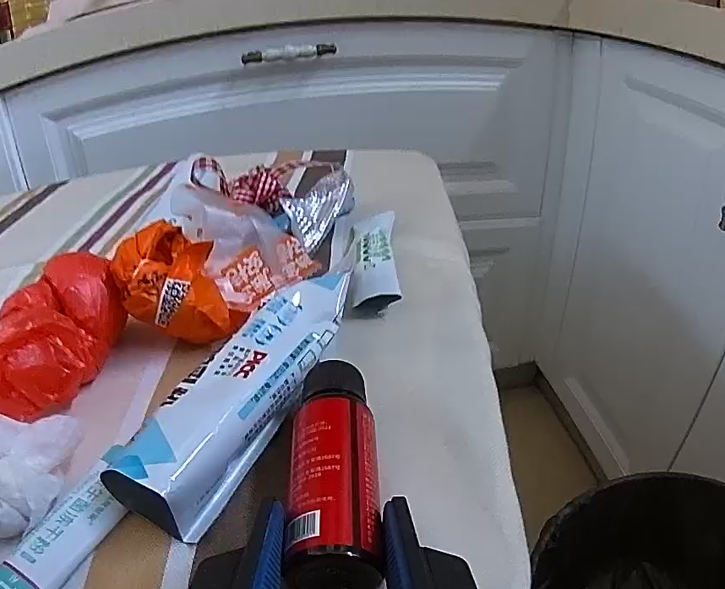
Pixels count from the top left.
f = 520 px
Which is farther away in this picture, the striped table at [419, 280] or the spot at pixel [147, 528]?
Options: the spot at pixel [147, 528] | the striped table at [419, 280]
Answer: the striped table at [419, 280]
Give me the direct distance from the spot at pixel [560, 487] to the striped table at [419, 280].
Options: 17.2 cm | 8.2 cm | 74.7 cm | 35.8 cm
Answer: 74.7 cm
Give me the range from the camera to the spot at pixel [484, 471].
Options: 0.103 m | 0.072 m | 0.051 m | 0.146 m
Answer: 0.146 m
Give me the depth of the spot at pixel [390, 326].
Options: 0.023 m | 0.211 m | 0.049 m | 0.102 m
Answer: 0.211 m
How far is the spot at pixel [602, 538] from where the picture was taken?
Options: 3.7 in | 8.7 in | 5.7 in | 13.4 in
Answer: 13.4 in
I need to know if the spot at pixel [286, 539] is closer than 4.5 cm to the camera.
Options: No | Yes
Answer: No
